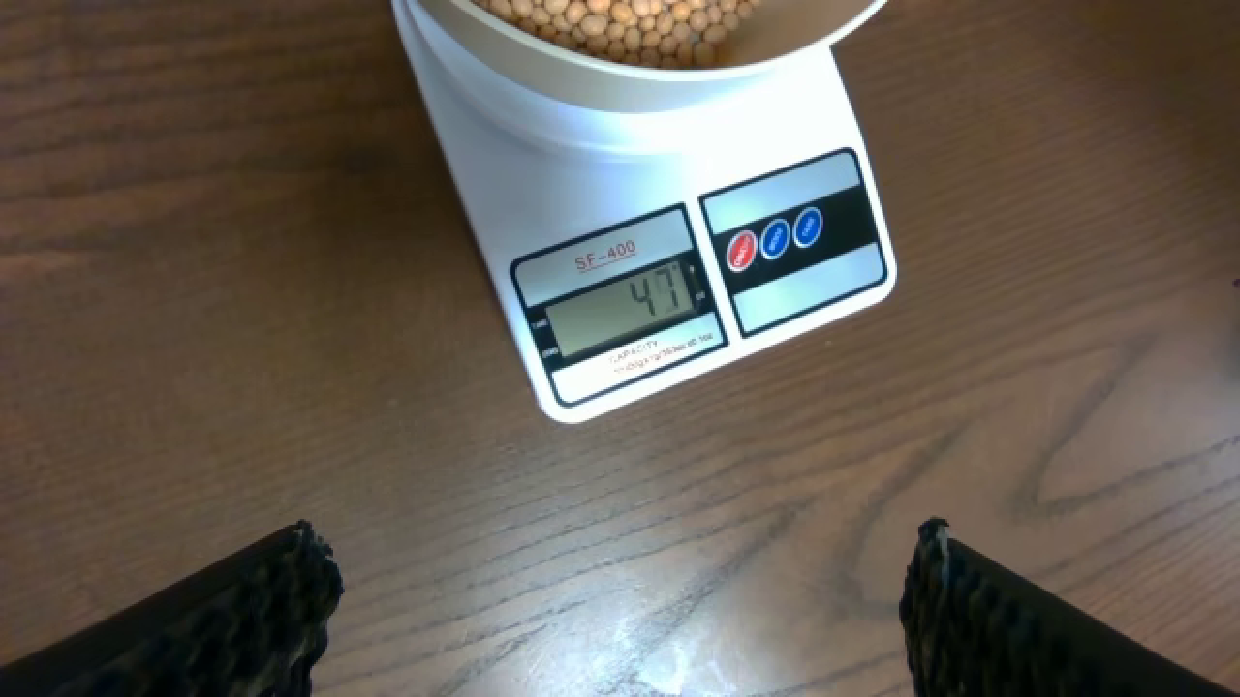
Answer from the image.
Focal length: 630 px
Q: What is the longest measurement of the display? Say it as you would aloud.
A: two inches
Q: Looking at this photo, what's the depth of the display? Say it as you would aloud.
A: nine inches
